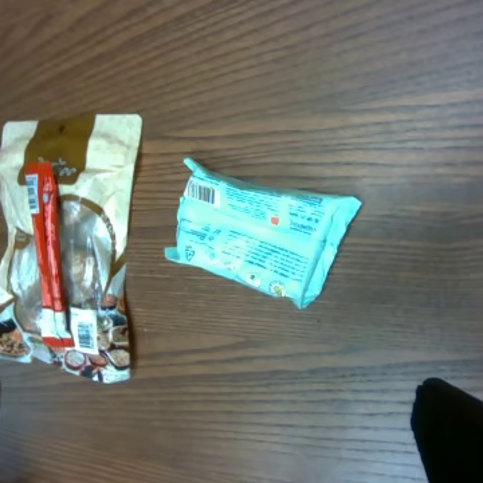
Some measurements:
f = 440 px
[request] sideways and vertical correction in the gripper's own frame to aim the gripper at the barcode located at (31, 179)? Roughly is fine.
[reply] It's 15 centimeters left and 3 centimeters down.
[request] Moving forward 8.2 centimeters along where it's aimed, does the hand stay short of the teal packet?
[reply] yep
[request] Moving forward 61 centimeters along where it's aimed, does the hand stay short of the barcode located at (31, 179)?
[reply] nope
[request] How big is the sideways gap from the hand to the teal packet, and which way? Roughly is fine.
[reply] Probably 3 centimeters right.
